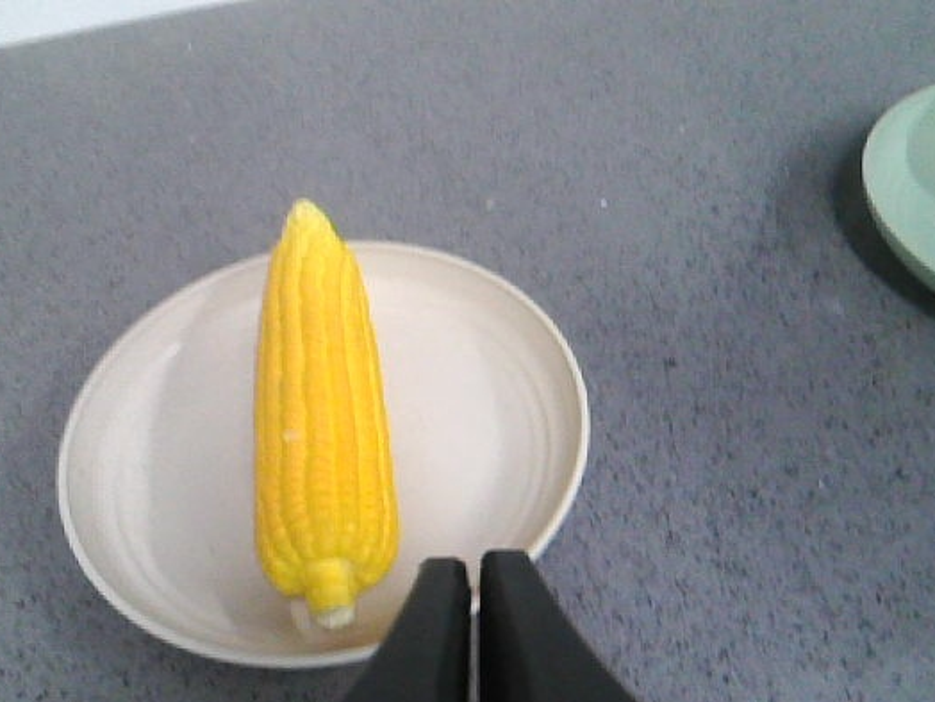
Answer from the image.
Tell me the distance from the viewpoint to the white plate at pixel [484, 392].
Approx. 36.4 centimetres
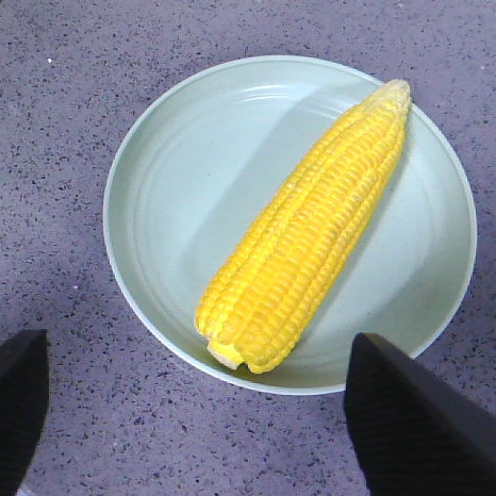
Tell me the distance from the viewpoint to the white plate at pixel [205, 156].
Approx. 31.6 centimetres
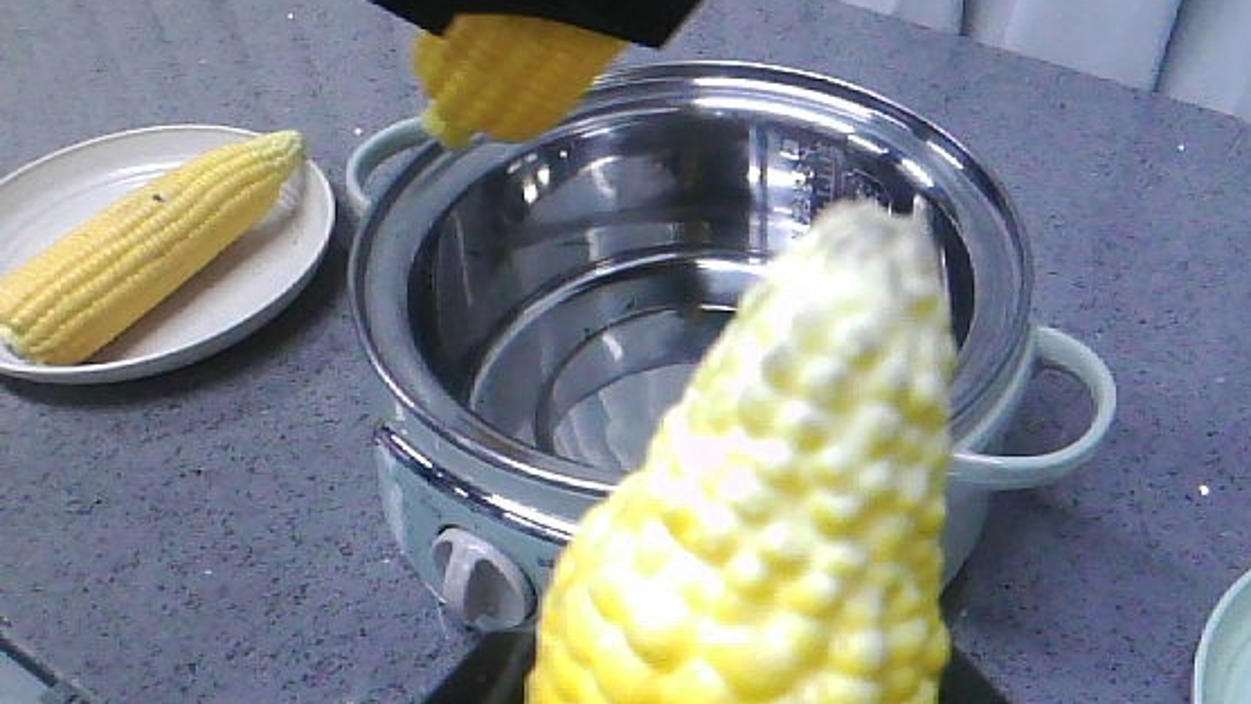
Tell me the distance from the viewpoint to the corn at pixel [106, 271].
Approx. 52.7 centimetres
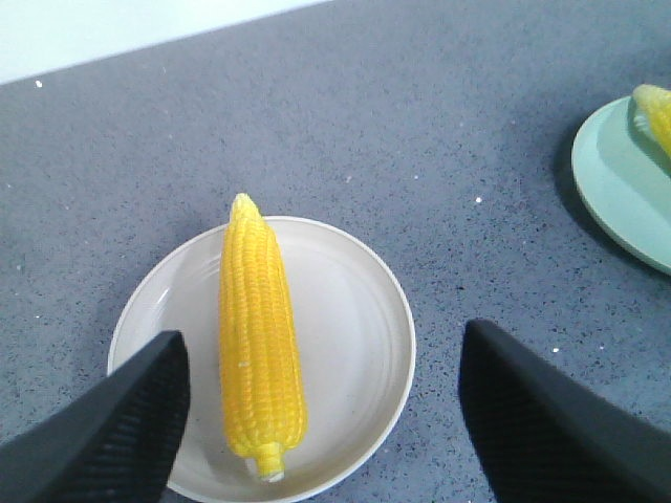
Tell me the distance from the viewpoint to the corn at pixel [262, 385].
Approx. 29.5 centimetres
